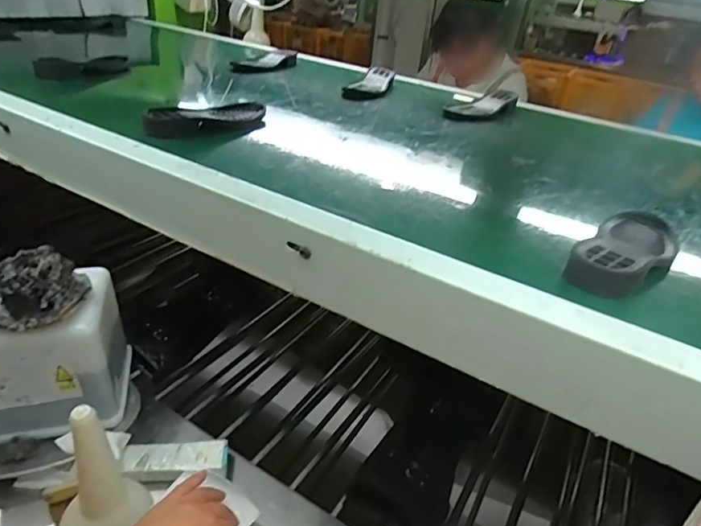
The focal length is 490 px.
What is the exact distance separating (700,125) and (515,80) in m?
0.599

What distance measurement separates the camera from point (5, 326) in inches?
20.67

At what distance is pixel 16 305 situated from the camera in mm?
536

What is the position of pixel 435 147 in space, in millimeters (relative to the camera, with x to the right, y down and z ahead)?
(130, -175, 741)

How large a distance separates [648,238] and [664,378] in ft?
0.781

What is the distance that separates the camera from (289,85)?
101.0cm

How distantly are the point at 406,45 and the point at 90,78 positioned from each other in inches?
66.39

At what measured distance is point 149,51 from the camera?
174.5 centimetres

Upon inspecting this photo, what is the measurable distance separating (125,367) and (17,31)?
1151mm

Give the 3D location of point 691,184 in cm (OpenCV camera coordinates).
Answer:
(50.6, -11.6, 71.5)

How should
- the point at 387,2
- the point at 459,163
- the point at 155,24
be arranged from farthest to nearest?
1. the point at 387,2
2. the point at 155,24
3. the point at 459,163

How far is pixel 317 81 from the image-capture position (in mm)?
1084

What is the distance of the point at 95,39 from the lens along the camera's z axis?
1.531 m

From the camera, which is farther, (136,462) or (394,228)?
(136,462)

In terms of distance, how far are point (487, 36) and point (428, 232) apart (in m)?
1.470

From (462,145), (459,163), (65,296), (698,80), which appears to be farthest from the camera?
(698,80)

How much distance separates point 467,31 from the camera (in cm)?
168.0

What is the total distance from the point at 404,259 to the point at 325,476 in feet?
2.007

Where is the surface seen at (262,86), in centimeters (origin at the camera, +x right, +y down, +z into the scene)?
(-17.6, -35.5, 98.5)

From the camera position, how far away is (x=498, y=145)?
79.0cm

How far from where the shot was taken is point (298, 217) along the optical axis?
18.96 inches

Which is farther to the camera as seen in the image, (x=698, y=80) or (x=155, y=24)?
(x=155, y=24)
